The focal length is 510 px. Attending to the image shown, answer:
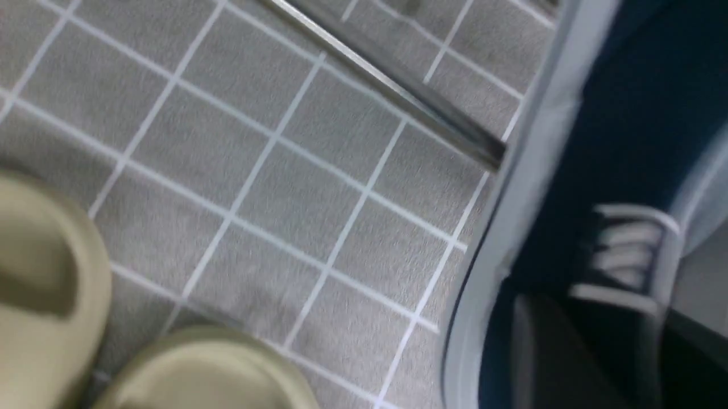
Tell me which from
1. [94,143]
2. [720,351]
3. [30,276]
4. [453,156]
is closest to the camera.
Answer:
[720,351]

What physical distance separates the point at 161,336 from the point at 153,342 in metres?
0.019

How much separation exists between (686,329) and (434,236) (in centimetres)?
14.9

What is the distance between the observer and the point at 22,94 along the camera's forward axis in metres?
0.213

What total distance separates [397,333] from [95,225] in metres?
0.139

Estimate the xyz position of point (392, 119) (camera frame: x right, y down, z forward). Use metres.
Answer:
(0.014, -0.043, 0.246)

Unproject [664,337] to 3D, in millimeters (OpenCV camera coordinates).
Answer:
(60, 25, 103)

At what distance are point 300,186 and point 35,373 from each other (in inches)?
4.76

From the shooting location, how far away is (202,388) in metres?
0.192

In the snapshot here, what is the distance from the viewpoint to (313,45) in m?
0.240

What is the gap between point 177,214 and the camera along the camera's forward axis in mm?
223

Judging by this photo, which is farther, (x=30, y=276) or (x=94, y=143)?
(x=94, y=143)

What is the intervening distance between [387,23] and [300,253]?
117mm

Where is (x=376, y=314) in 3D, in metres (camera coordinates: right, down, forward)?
(0.006, 0.049, 0.238)

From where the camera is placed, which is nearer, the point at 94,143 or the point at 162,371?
the point at 162,371

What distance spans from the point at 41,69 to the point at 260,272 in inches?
4.90

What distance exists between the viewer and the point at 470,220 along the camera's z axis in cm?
25.2

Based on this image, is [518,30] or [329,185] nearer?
[329,185]

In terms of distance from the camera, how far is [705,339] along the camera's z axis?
9.7 cm

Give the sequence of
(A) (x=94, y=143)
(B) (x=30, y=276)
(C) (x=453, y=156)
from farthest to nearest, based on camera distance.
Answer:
1. (C) (x=453, y=156)
2. (A) (x=94, y=143)
3. (B) (x=30, y=276)

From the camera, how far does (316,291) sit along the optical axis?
0.765 feet

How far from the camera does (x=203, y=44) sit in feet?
0.752

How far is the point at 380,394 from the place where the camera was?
236mm
